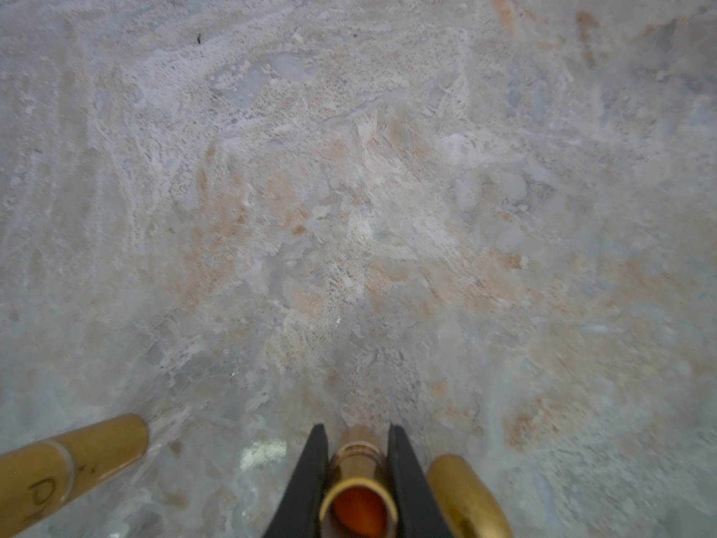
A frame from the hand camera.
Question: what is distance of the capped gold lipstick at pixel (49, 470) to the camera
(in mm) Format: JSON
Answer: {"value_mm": 82}

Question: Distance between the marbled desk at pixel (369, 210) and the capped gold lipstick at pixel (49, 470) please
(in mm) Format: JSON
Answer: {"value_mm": 128}

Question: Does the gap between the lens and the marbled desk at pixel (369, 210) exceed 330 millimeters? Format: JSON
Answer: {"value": false}

